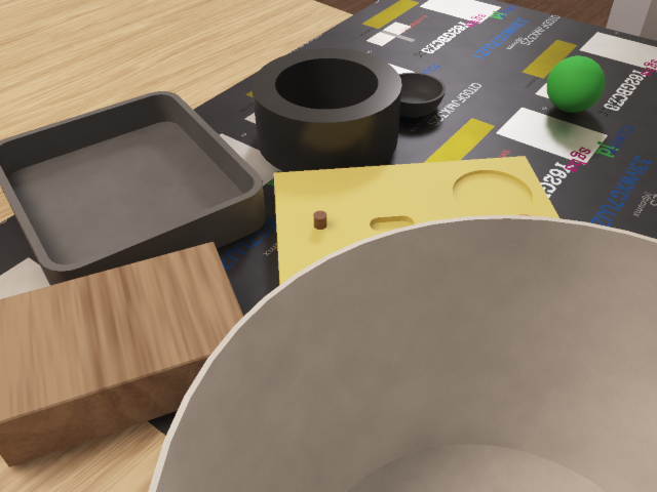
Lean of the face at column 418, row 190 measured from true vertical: 90°
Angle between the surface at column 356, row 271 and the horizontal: 89°
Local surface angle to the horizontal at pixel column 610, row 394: 75°
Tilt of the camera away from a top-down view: 47°
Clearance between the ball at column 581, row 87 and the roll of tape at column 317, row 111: 0.126 metres
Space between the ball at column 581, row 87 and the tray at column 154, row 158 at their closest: 0.253 metres
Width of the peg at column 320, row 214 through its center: 0.008 metres
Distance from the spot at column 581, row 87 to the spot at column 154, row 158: 0.331 metres
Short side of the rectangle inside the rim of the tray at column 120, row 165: 0.132 metres
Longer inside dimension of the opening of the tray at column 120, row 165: 0.149 metres
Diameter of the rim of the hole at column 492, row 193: 0.052 metres
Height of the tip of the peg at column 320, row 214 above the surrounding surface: 0.009 metres
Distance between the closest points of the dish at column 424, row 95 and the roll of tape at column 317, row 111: 0.005 metres
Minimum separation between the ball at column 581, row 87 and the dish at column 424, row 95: 0.081 metres
